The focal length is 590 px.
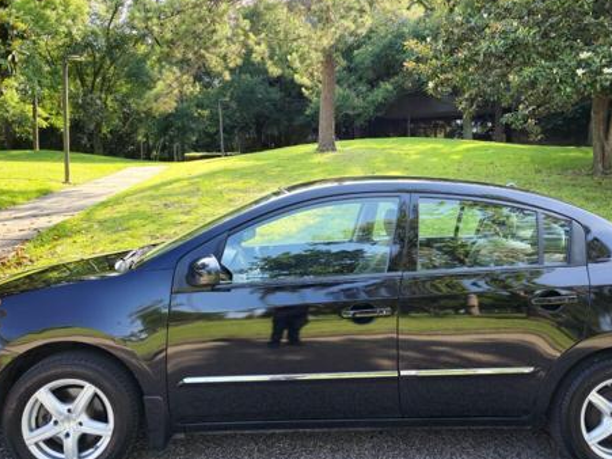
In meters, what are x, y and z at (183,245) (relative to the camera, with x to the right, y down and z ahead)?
(-0.67, 0.08, 3.31)

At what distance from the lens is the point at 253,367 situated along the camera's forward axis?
3153mm

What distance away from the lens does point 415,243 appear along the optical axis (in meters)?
3.25

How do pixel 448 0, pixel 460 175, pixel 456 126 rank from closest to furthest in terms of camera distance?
pixel 448 0 → pixel 460 175 → pixel 456 126

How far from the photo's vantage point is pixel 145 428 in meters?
3.48

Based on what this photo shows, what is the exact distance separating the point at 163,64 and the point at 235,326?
810 inches

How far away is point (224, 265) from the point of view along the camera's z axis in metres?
3.31

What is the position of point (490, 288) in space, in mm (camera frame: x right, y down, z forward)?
(985, 313, 3149)

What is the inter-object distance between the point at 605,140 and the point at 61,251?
41.8ft

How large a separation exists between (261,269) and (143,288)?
63 cm

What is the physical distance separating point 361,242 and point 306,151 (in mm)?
21245

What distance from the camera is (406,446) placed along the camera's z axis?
11.6 feet

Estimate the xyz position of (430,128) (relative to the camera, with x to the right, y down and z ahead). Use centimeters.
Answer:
(906, -733, 4239)

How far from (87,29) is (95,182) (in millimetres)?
27146

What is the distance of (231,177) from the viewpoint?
55.5ft

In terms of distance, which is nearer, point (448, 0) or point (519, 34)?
point (519, 34)

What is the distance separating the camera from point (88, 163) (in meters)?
31.1

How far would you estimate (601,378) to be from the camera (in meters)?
3.13

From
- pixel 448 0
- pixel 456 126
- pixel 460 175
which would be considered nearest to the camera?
pixel 448 0

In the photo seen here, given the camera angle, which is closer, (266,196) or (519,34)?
(266,196)

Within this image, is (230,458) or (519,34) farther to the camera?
(519,34)

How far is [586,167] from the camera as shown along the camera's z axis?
1555 cm

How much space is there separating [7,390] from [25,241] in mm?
7823
